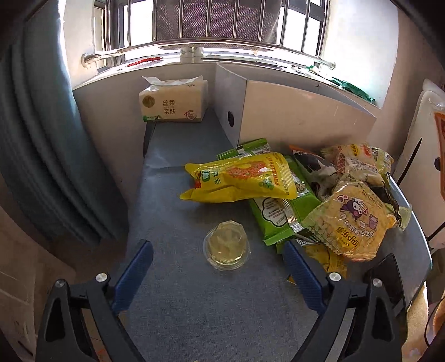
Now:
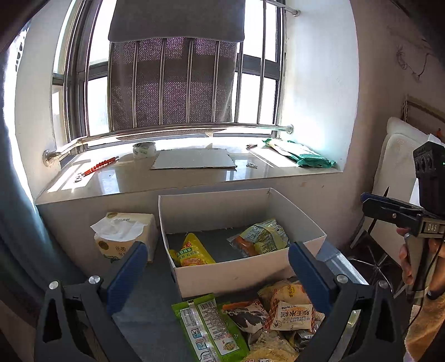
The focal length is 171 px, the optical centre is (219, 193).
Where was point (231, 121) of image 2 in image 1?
[277, 44]
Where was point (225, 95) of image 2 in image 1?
[271, 21]
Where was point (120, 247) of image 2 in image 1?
[169, 101]
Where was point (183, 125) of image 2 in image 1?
[230, 39]
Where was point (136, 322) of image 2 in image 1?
[174, 168]
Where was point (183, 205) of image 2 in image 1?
[240, 75]
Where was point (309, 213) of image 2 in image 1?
hidden
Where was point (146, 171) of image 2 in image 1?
[197, 59]
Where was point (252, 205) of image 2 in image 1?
hidden
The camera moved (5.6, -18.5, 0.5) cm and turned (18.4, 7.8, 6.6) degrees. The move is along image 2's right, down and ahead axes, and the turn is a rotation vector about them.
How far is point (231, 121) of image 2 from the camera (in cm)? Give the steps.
Same point in image 1: (277, 44)
Lens distortion: too large to triangulate
Estimated depth ~ 83.7 cm
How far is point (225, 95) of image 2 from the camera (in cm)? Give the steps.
Same point in image 1: (271, 21)
Lens distortion: too large to triangulate
Estimated depth ~ 74.8 cm
